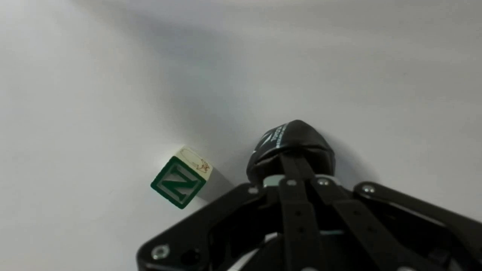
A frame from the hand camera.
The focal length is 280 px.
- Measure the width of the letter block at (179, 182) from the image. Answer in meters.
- 0.03 m, roughly.
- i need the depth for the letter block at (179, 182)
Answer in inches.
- About 7 in.
